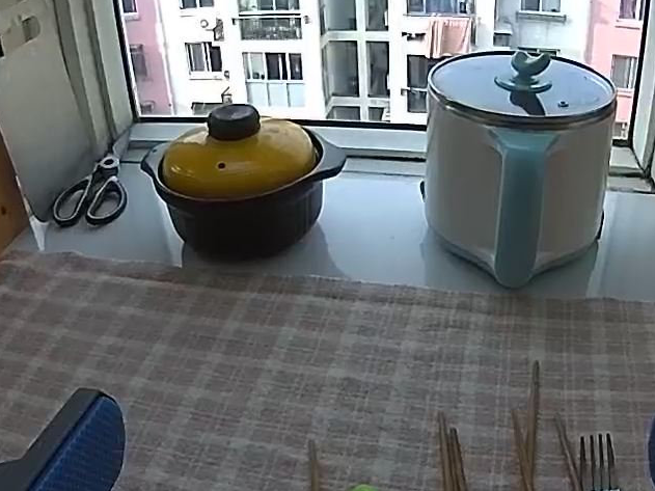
[request] To set a cup down as far from the white kettle as possible, which side of the image should it go on, left or right?
[reply] left
[request] Would the white kettle mostly fit inside a crop of the image's left half?
[reply] no
